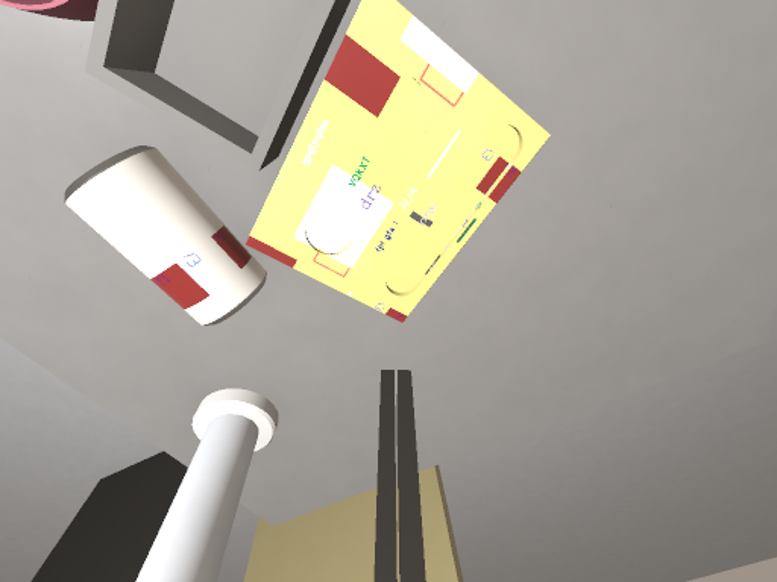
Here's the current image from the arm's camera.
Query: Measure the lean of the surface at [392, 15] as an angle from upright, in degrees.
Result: 90
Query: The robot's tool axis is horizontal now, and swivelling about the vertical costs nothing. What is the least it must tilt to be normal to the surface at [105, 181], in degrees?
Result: 66
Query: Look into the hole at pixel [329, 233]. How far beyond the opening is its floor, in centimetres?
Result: 0.3
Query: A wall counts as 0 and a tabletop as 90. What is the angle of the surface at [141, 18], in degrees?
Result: 0
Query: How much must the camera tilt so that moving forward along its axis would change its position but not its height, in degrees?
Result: 60
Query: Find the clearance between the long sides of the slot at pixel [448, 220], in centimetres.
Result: 2.5
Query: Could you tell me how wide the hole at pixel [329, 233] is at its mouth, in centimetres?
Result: 3.1
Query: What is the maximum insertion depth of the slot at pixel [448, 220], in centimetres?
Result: 0.5
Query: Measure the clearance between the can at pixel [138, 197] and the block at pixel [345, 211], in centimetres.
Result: 2.6
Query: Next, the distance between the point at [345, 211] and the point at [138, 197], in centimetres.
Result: 13.0
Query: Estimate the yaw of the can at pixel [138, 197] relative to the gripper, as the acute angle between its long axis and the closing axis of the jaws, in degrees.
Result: 59
